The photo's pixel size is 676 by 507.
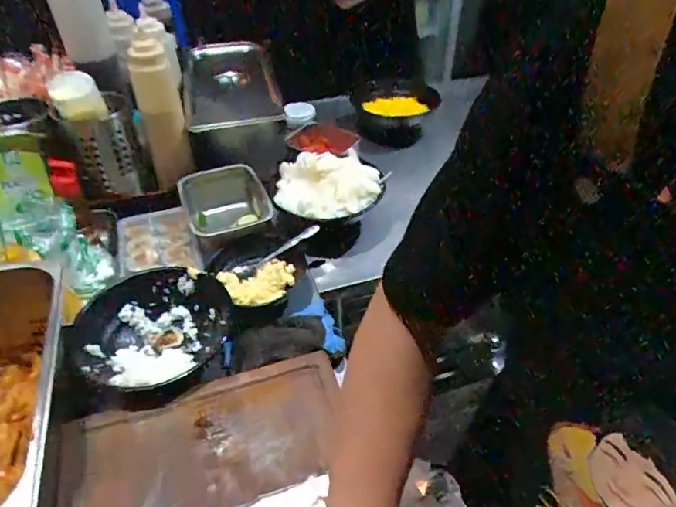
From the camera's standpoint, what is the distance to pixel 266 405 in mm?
554

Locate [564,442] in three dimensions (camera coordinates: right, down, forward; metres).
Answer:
(0.134, 0.111, 0.289)

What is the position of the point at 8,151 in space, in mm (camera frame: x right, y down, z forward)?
(-489, -151, 726)

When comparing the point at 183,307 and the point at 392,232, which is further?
the point at 392,232

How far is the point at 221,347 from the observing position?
2.086ft

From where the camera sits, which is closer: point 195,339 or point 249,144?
point 195,339

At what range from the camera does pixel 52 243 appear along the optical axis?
68.7 cm

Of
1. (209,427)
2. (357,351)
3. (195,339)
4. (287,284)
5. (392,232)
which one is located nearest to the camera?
(357,351)

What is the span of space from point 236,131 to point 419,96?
49.9 cm

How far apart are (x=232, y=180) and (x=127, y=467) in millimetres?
517

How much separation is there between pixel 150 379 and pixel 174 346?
59 mm

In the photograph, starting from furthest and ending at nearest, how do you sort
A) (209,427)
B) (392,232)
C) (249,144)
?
(249,144) > (392,232) > (209,427)

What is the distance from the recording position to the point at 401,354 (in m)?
0.388

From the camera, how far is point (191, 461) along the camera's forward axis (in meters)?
0.512

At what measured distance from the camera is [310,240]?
2.496 feet

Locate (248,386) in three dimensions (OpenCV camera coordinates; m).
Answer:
(-0.105, 0.155, 0.573)

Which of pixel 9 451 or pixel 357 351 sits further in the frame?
pixel 9 451

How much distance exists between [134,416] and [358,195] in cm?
45.1

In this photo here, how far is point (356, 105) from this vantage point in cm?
109.6

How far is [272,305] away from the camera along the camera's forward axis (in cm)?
68.2

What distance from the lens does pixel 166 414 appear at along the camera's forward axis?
546 mm

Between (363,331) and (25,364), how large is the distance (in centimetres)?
48.7

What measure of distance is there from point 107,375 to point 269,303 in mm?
219
